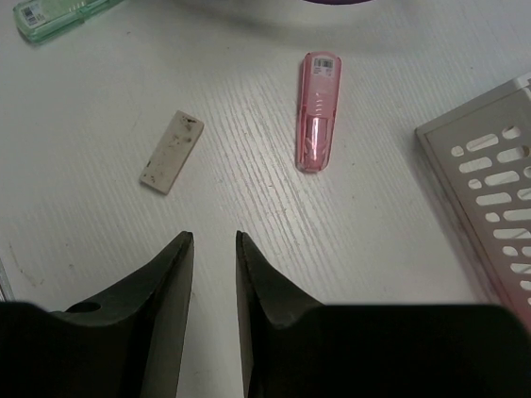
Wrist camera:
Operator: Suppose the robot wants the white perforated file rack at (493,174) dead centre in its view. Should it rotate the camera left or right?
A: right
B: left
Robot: A: right
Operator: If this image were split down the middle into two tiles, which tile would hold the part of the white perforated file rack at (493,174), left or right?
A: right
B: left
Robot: A: right
